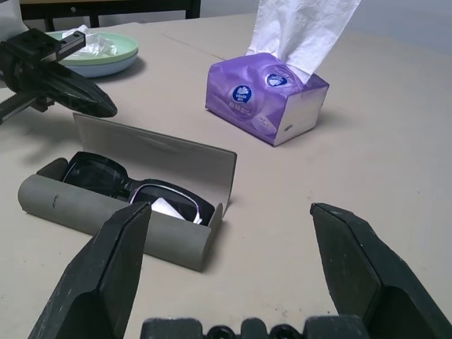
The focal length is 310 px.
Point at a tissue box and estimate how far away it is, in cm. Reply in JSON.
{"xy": [253, 92], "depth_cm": 35.8}
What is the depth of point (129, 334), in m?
0.179
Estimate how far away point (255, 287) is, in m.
0.212
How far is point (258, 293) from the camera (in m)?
0.208
